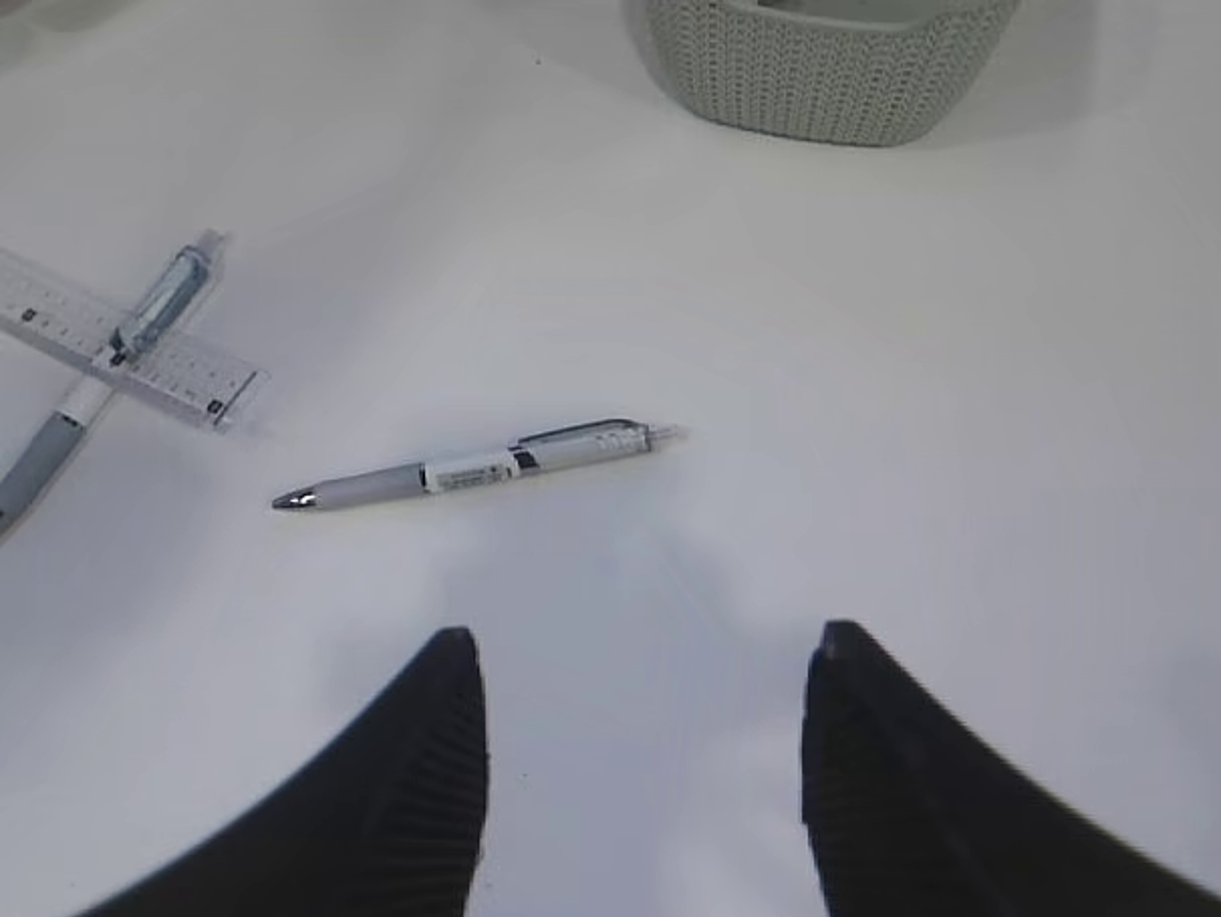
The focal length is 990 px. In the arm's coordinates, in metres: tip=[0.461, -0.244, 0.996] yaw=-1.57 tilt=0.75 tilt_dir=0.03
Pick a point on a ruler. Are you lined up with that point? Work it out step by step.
Ruler: at (186, 377)
Spot straight below the gripper: (650, 734)
Error right in the picture ~ -0.178 m
Error up in the picture ~ 0.137 m
Picture right, in the arm's axes = (cos(yaw), sin(yaw)) = (cos(-1.57), sin(-1.57)) = (0.001, -1.000)
Picture up, in the arm's axes = (-sin(yaw), cos(yaw)) = (1.000, 0.001)
Move = error right * picture right + error up * picture up = -0.178 * (0.001, -1.000) + 0.137 * (1.000, 0.001) = (0.137, 0.178) m
Target = tip + move = (0.461, -0.244) + (0.137, 0.178) = (0.598, -0.066) m
Distance to move = sqrt(0.137**2 + 0.178**2) = 0.225 m
Lined up (within 0.02 m)? 0.225 >= 0.02, so no
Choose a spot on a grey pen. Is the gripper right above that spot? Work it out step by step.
Grey pen: at (597, 442)
Spot straight below the gripper: (650, 734)
Error right in the picture ~ -0.018 m
Error up in the picture ~ 0.103 m
Picture right, in the arm's axes = (cos(yaw), sin(yaw)) = (cos(-1.57), sin(-1.57)) = (0.001, -1.000)
Picture up, in the arm's axes = (-sin(yaw), cos(yaw)) = (1.000, 0.001)
Move = error right * picture right + error up * picture up = -0.018 * (0.001, -1.000) + 0.103 * (1.000, 0.001) = (0.103, 0.018) m
Target = tip + move = (0.461, -0.244) + (0.103, 0.018) = (0.564, -0.226) m
Distance to move = sqrt(0.103**2 + 0.018**2) = 0.105 m
Lined up (within 0.02 m)? 0.105 >= 0.02, so no
